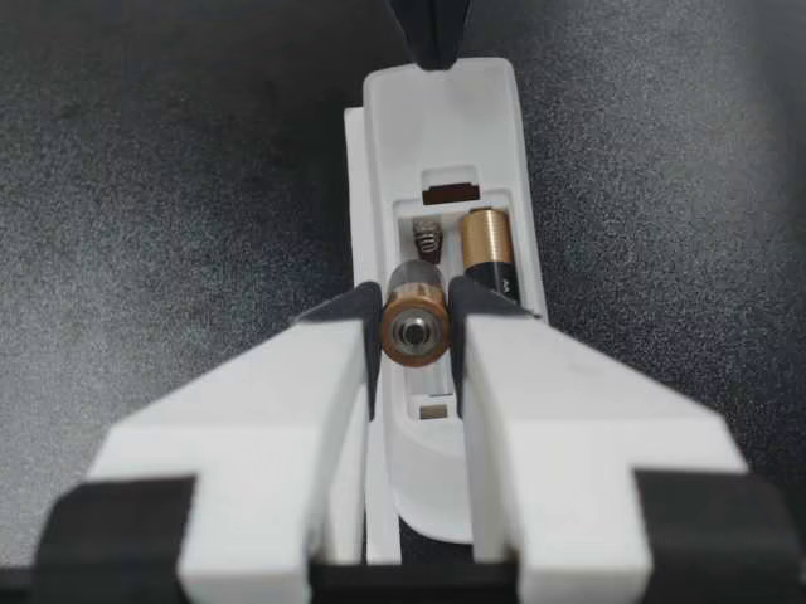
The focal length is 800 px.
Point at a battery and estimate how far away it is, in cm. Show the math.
Location: (488, 254)
Edge pixels: (464, 261), (513, 254)
Size in pixels = sqrt((513 - 464)**2 + (261 - 254)**2) = 49 px
Real size ~ 1.3 cm
Distance = focal length * real size / size in pixels = 800 * 1.3 / 49 = 21.2 cm
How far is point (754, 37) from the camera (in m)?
0.258
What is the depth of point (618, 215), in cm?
23.7
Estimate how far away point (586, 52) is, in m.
0.261
